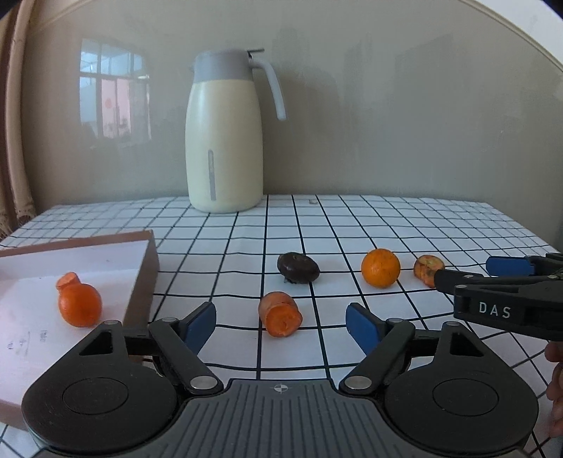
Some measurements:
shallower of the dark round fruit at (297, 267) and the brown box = The brown box
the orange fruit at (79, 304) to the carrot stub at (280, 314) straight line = 16.5 cm
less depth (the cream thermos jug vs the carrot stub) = The carrot stub
